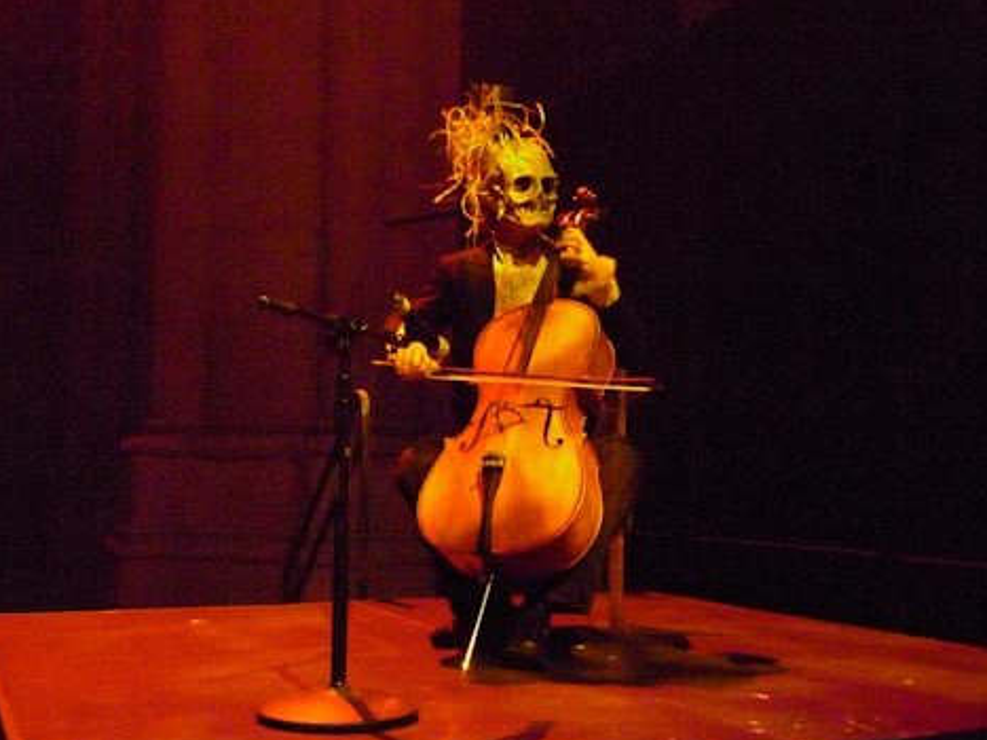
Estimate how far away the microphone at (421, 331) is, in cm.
336.9
